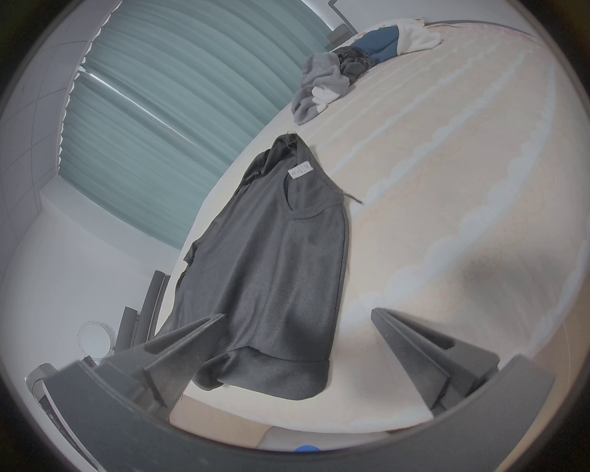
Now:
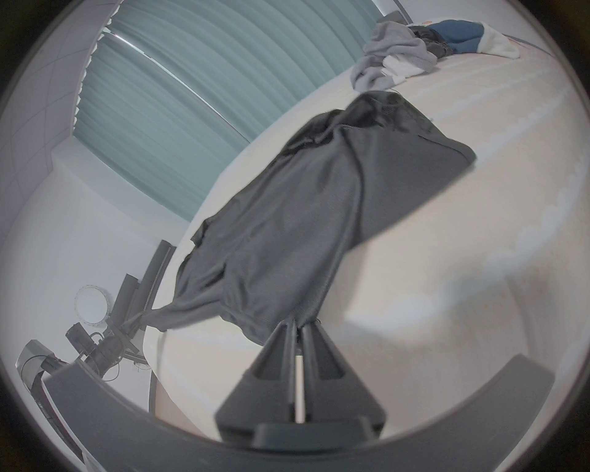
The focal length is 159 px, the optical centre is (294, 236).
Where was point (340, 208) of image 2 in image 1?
[259, 216]
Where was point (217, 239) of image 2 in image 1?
[203, 253]
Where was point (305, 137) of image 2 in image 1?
[254, 171]
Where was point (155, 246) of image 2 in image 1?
[150, 277]
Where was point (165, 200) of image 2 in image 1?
[154, 232]
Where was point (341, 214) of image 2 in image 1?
[259, 219]
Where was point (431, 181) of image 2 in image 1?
[302, 190]
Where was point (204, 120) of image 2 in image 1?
[182, 153]
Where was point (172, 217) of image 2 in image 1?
[163, 247]
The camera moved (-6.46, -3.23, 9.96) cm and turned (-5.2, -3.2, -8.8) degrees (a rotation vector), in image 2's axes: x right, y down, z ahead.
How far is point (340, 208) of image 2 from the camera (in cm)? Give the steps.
In image 1: (259, 216)
Lens distortion: small
Corrected for the turn = (259, 216) rotated by (5.2, 3.2, 8.8) degrees = (272, 197)
Parallax in x = 272 - 340 = -68 px
Pixels from centre = 272 - 294 = -22 px
Depth = (focal length · move right - pixels from centre · move ahead) / parallax = (159 · (-6.46) - (-22) · 9.96) / (-68) = (-1027.14 - (-219.12)) / (-68) = -808.02 / (-68) = 11.9 cm
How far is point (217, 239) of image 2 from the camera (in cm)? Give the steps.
In image 1: (203, 253)
Lens distortion: too large to triangulate
Estimated depth ≈ 28.5 cm
